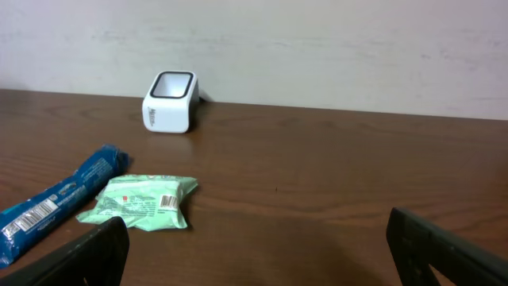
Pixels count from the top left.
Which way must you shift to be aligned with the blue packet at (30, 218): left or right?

Left.

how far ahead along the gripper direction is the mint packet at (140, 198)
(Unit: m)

Approx. 0.173 meters.

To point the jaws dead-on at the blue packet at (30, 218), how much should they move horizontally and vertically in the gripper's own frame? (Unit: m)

Left 0.240 meters, down 0.119 meters.

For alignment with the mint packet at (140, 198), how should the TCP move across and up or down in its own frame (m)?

Left 0.132 meters, down 0.113 meters.

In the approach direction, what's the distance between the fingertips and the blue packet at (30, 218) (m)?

Approx. 0.143 meters.

